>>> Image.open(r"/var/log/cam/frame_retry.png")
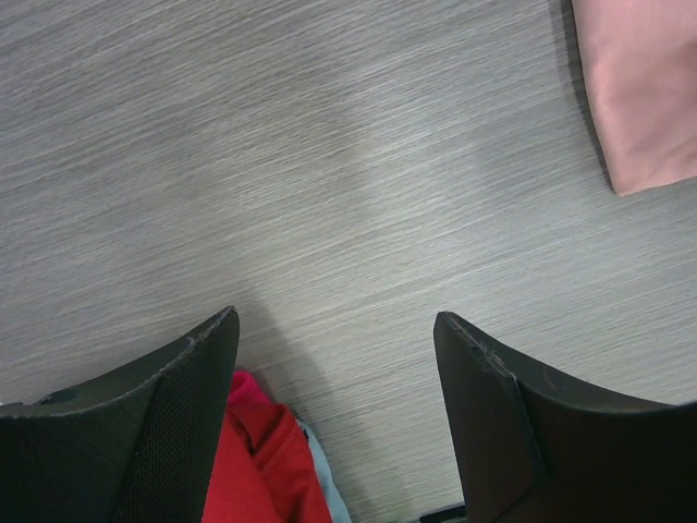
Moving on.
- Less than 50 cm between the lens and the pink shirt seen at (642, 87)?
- yep
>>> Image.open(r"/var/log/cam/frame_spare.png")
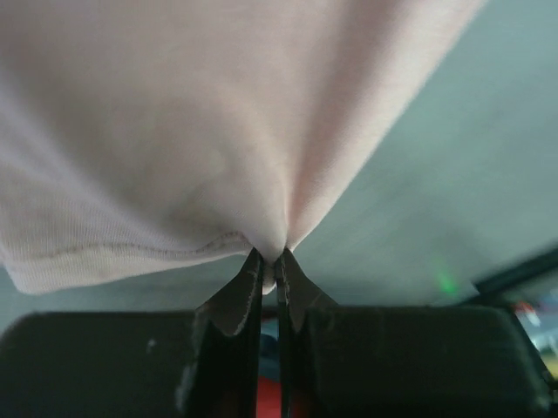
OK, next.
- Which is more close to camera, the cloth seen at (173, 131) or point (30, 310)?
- the cloth seen at (173, 131)
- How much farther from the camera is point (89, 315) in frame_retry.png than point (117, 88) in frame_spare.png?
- 22.9 cm
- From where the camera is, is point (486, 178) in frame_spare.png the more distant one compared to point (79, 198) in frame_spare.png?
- yep
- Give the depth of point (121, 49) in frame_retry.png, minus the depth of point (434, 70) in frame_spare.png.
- 15.9 cm
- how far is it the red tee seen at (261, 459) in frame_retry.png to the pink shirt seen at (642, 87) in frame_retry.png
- about 34.1 cm
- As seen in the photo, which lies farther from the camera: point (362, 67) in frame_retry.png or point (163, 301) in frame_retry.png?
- point (163, 301) in frame_retry.png
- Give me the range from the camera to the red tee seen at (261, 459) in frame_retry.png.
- about 27.7 cm
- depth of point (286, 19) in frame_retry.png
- about 24.9 cm
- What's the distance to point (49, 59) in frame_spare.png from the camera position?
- about 7.4 cm
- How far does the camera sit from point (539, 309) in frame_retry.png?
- about 32.5 cm
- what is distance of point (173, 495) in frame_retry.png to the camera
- about 9.0 cm
